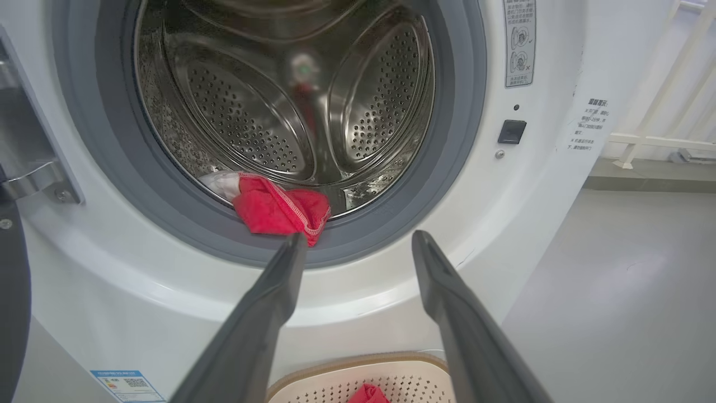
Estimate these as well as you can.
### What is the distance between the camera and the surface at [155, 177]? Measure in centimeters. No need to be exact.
~26 centimeters

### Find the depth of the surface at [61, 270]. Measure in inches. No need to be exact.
~10 inches

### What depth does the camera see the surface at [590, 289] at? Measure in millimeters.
~746 millimeters

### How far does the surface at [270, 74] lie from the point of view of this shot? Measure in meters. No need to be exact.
~0.52 meters

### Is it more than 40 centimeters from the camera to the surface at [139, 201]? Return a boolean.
false

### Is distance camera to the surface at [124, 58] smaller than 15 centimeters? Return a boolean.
false

